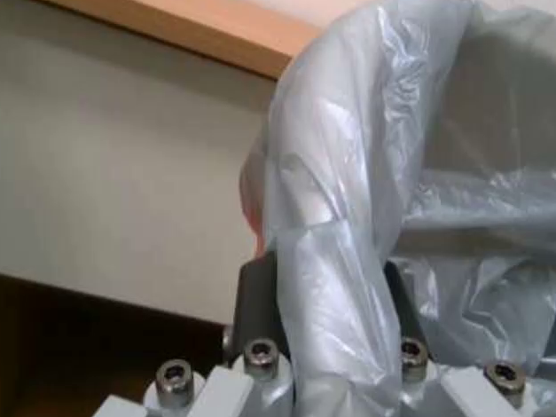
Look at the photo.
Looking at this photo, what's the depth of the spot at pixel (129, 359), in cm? 58.8 cm
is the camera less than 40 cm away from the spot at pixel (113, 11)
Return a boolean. true
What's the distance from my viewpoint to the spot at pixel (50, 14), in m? 0.249 m
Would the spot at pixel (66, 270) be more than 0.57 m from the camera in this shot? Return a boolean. false
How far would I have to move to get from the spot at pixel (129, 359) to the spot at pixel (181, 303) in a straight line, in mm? 323 mm
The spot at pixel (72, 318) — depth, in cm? 61.0 cm
